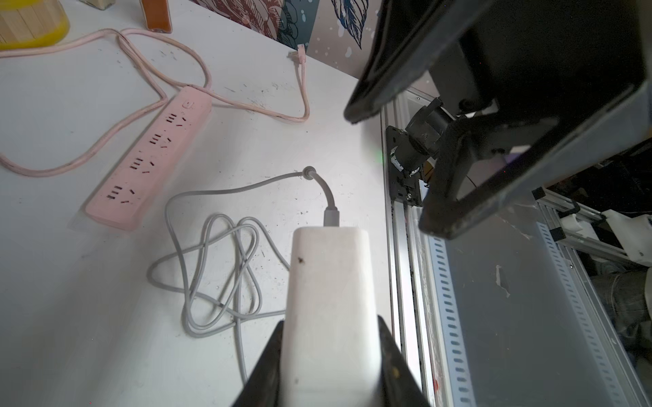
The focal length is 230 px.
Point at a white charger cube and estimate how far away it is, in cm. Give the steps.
Position in the image: (331, 342)
Edges: (285, 316), (377, 316)
Apparent size = 377 − 285 = 92 px
Actual size ≈ 2.9 cm
Depth = focal length × actual size ÷ apparent size = 230 × 2.9 ÷ 92 = 7.2 cm
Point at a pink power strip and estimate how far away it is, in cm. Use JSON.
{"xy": [119, 205], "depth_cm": 26.1}
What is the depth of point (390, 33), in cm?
8.7
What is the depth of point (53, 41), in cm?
34.9
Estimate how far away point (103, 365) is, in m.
0.219
